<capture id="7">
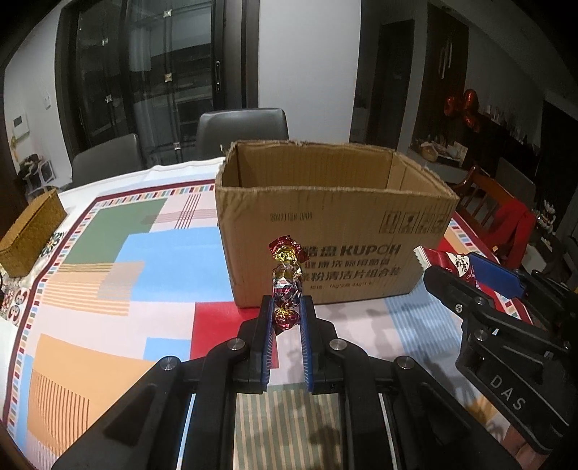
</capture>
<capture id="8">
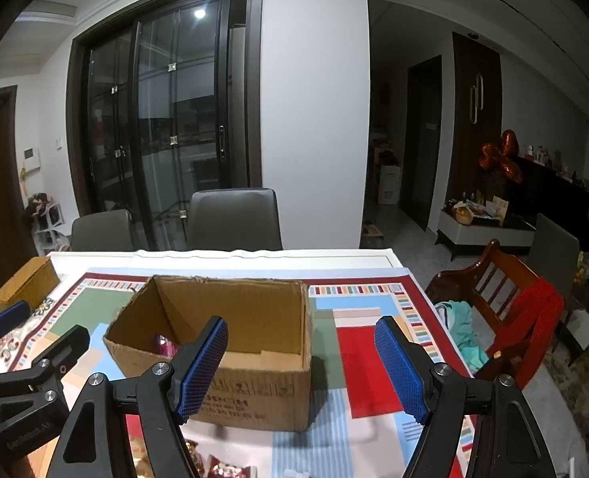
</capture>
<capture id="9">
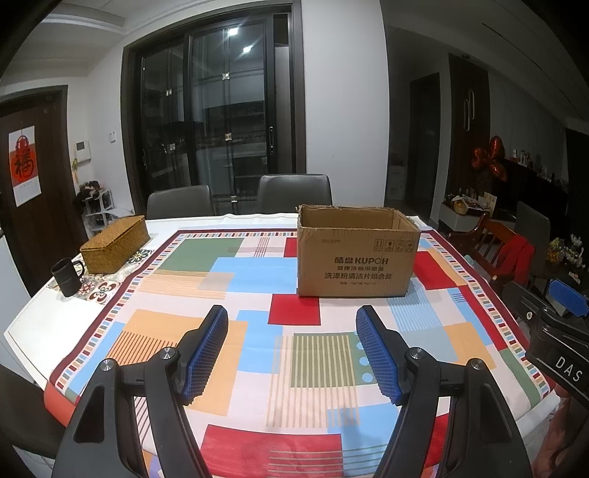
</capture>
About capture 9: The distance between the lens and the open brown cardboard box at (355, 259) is 39.4 cm.
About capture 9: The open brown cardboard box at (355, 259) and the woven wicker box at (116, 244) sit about 66.4 cm from each other.
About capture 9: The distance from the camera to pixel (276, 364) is 31.3 cm.
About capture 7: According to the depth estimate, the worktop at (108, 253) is 30.4 cm from the camera.
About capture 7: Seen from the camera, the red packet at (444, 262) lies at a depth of 11.4 cm.
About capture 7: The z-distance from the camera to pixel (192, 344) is 21.1 cm.
